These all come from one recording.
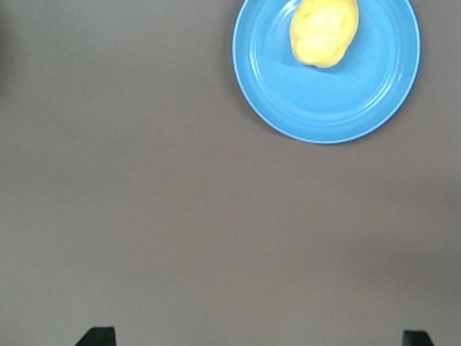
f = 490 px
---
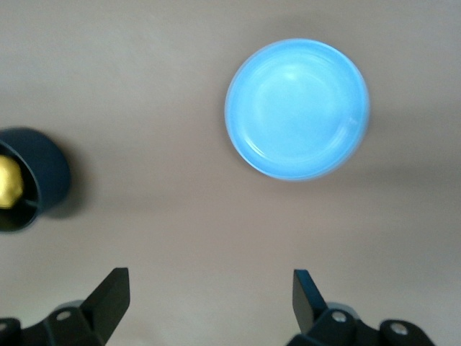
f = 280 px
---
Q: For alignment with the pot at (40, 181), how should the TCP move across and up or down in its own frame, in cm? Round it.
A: Shift it 29 cm left and 2 cm up.
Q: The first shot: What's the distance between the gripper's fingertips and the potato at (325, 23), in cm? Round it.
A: That's about 38 cm.
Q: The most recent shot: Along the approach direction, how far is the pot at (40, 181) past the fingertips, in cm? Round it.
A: I'd say 28 cm.
